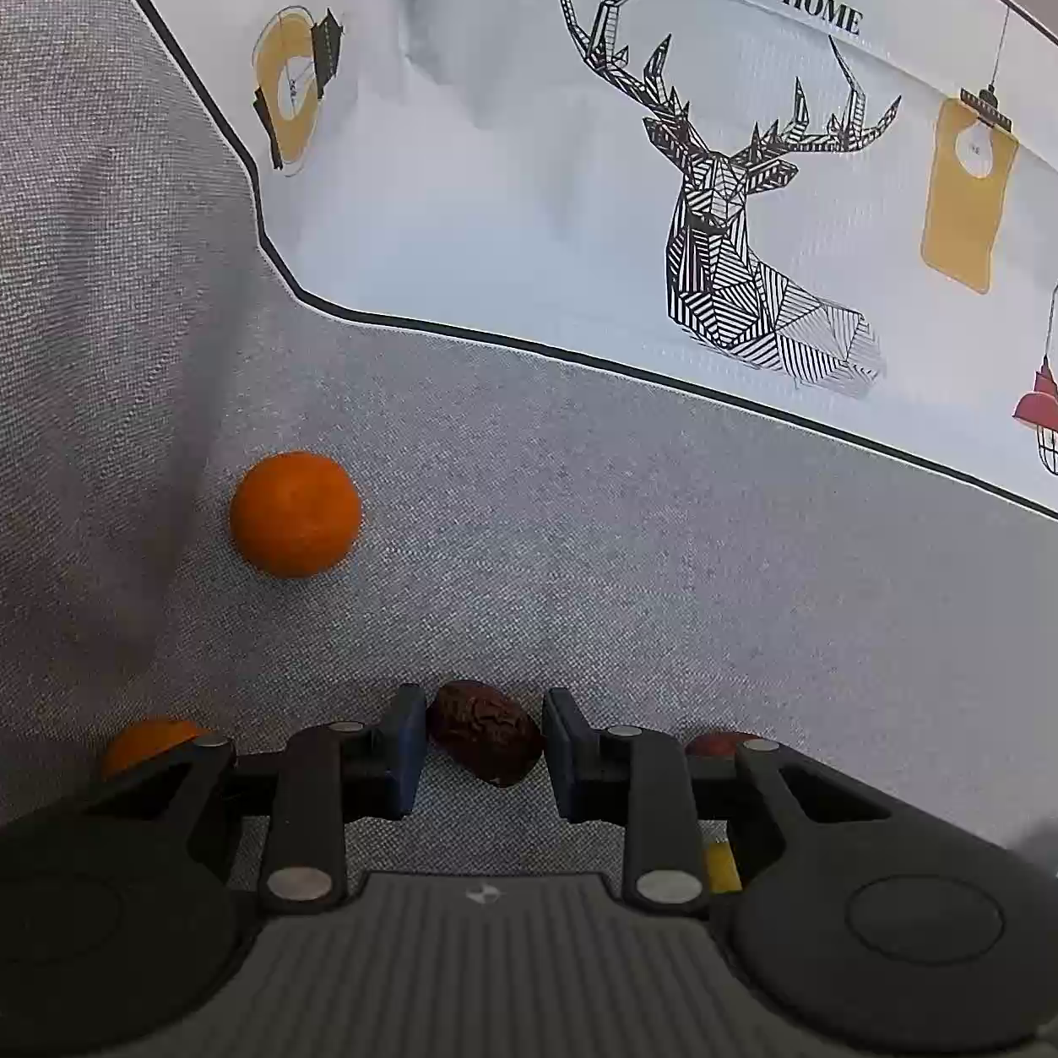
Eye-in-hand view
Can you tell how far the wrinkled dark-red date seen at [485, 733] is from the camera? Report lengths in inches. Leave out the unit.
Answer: 5.8
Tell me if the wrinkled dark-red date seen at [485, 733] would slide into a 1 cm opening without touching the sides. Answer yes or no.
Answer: no
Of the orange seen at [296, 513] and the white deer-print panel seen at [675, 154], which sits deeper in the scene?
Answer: white deer-print panel
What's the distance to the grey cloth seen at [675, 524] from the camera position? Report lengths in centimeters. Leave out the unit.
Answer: 21.7
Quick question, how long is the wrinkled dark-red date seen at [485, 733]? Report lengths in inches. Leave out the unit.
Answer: 1.2
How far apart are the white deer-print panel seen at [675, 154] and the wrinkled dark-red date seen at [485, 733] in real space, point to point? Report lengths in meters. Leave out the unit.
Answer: 0.279
